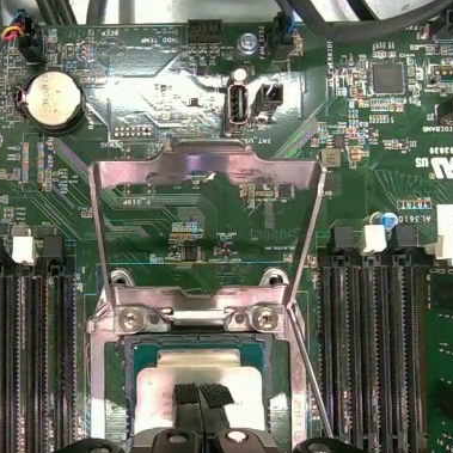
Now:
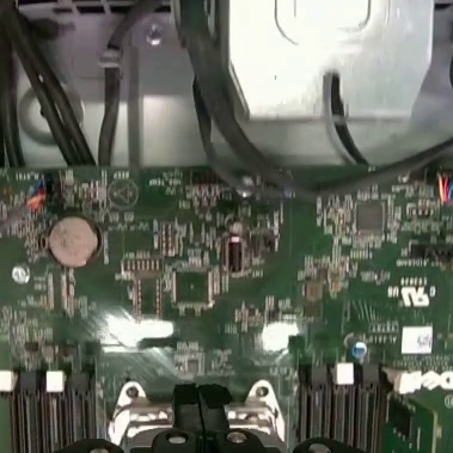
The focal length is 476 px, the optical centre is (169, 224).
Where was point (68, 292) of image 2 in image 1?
[46, 163]
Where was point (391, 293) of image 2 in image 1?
[420, 164]
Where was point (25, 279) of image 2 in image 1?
out of view
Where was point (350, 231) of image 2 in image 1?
[367, 93]
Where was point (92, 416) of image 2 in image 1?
[69, 313]
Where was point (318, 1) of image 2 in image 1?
out of view
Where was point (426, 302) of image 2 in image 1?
out of view
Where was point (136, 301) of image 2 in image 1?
hidden
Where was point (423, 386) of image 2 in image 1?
out of view
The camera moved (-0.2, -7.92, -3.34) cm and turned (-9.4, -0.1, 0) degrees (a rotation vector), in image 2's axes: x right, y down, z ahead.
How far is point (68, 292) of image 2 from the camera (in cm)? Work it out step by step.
In image 1: (46, 163)
Lens distortion: small
Without the rotation = (46, 163) rotated by (9.4, 0.1, 0) degrees = (43, 81)
Shift in y = 81 - 292 = -211 px
Pixels from centre = 81 - 224 = -143 px
Depth = (focal length * move down - pixels from centre * move ahead) / shift = (476 * (-7.92) - (-143) * (-3.34)) / (-211) = (-3769.92 - 477.62) / (-211) = -4247.54 / (-211) = 20.1 cm
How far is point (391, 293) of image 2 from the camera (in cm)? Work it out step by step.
In image 1: (420, 164)
Lens distortion: small
Without the rotation = (420, 164) rotated by (9.4, 0.1, 0) degrees = (430, 82)
Shift in y = 82 - 293 = -211 px
Pixels from centre = 82 - 224 = -142 px
Depth = (focal length * move down - pixels from centre * move ahead) / shift = (476 * (-7.92) - (-142) * (-3.34)) / (-211) = (-3769.92 - 474.28) / (-211) = -4244.2 / (-211) = 20.1 cm
